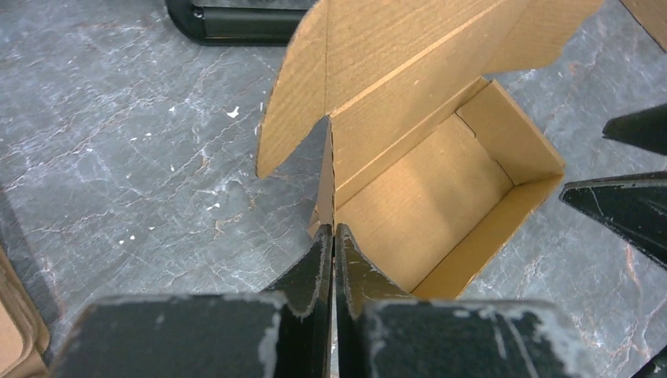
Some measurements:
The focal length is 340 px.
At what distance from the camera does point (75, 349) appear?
3.1 centimeters
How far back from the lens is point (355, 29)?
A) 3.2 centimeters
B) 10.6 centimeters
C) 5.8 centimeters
B
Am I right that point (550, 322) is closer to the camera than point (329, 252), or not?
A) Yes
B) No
A
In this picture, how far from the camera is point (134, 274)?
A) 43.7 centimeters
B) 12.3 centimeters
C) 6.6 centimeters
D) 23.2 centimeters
D
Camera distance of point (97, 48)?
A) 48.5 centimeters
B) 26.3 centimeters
B
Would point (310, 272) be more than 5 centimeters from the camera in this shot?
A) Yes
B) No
A
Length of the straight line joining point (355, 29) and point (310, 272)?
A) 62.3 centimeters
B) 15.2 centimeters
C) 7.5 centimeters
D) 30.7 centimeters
C
